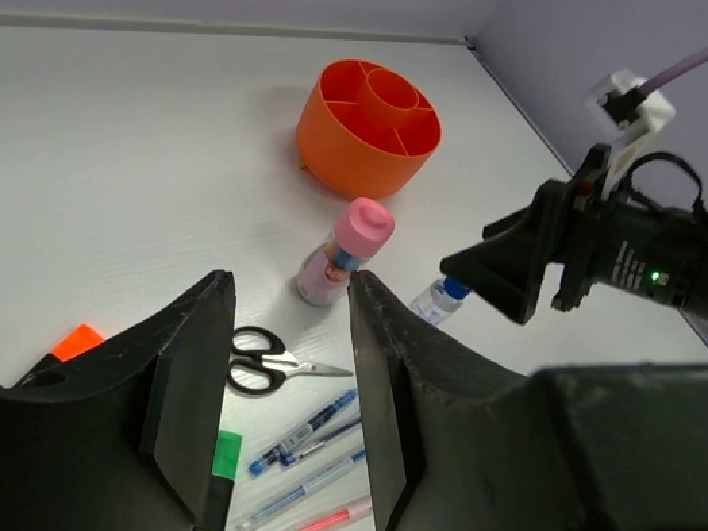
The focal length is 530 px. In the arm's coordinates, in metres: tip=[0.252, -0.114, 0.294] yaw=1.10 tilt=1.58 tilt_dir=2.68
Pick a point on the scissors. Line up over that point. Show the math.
Scissors: pixel (272, 361)
Going straight down, the gripper lands at: (148, 497)
Error right in the image ≈ 0.083 m
Error up in the image ≈ 0.112 m
Image right, in the arm's axes = (cos(yaw), sin(yaw)) = (cos(1.10), sin(1.10)) = (0.454, 0.891)
Image up, in the arm's axes = (-sin(yaw), cos(yaw)) = (-0.891, 0.454)
Move = error right × image right + error up × image up = 0.083 × (0.454, 0.891) + 0.112 × (-0.891, 0.454) = (-0.062, 0.125) m
Target = tip + move = (0.252, -0.114) + (-0.062, 0.125) = (0.190, 0.011) m
Distance to move = √((-0.062)² + 0.125²) = 0.140 m
Lined up before moving (within 0.02 m)? 0.140 ≥ 0.02, so no
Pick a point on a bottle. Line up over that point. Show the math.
Bottle: pixel (362, 230)
Going straight down, the gripper lands at: (148, 497)
Error right in the image ≈ 0.115 m
Error up in the image ≈ 0.174 m
Image right, in the arm's axes = (cos(yaw), sin(yaw)) = (cos(1.10), sin(1.10)) = (0.454, 0.891)
Image up, in the arm's axes = (-sin(yaw), cos(yaw)) = (-0.891, 0.454)
Move = error right × image right + error up × image up = 0.115 × (0.454, 0.891) + 0.174 × (-0.891, 0.454) = (-0.103, 0.181) m
Target = tip + move = (0.252, -0.114) + (-0.103, 0.181) = (0.149, 0.067) m
Distance to move = √((-0.103)² + 0.181²) = 0.208 m
Lined up before moving (within 0.02 m)? 0.208 ≥ 0.02, so no
